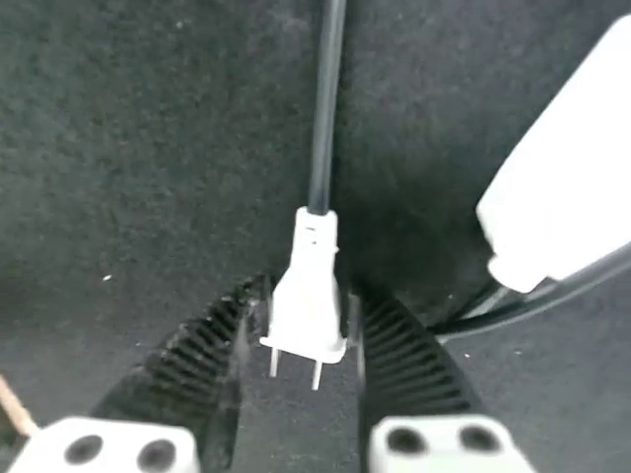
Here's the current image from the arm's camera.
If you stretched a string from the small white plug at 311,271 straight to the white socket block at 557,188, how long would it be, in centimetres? Approx. 6 centimetres
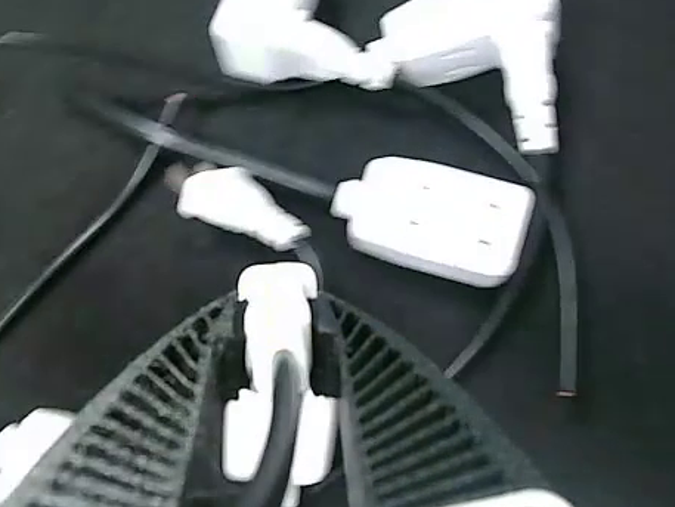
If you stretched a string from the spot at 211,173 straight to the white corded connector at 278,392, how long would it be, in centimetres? Approx. 12 centimetres
